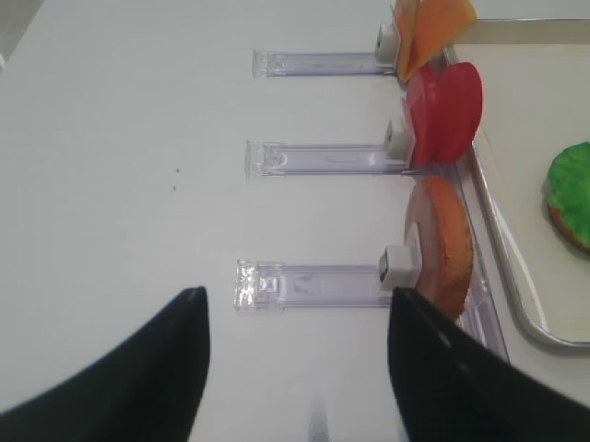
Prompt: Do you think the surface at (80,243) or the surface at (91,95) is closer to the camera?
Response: the surface at (80,243)

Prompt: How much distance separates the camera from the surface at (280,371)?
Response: about 30.7 cm

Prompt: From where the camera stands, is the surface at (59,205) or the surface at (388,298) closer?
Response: the surface at (388,298)

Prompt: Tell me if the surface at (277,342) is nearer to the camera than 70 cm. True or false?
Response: true

